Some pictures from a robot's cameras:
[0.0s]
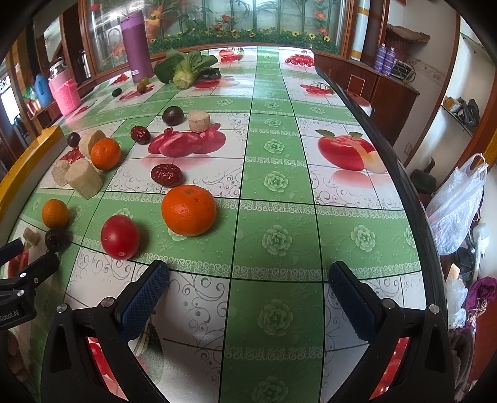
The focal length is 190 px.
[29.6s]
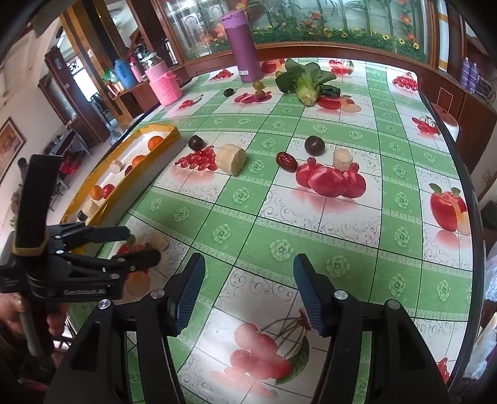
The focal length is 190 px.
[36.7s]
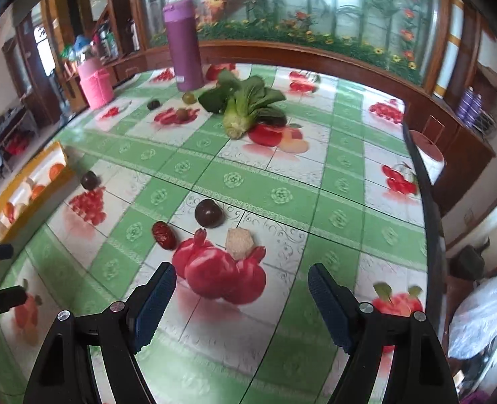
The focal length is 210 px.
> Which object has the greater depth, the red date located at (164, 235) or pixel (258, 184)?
pixel (258, 184)
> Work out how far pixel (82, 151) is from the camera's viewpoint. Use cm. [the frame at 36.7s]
about 28.9 centimeters
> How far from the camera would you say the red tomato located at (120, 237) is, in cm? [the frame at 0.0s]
about 9.8 centimeters
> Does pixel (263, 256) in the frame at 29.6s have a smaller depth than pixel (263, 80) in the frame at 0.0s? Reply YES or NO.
YES
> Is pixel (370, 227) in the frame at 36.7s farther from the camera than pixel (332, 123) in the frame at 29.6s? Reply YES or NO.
NO
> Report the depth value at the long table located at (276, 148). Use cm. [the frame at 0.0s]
about 18.0 centimeters
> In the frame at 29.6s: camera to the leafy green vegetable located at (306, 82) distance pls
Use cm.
about 29.3 centimeters
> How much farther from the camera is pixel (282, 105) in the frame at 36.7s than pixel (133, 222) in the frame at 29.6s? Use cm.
9.2 centimeters
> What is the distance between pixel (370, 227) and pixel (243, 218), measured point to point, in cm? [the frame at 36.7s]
about 13.9 centimeters
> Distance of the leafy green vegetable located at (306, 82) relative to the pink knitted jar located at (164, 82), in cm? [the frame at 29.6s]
about 41.0 centimeters
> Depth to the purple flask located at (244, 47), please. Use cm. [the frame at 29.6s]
about 35.8 centimeters
